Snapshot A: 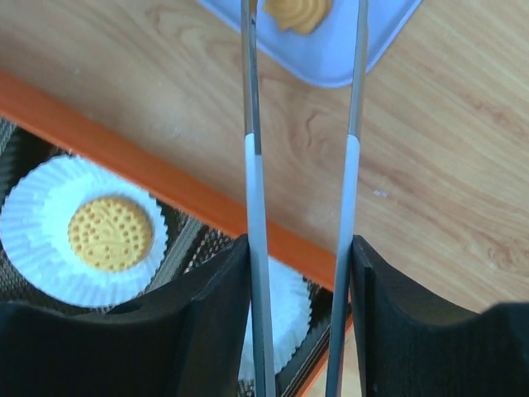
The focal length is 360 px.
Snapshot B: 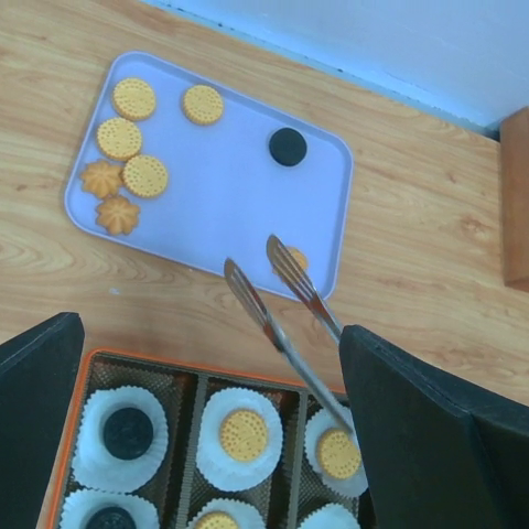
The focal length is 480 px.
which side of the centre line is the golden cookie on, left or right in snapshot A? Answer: left
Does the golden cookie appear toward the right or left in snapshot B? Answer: left
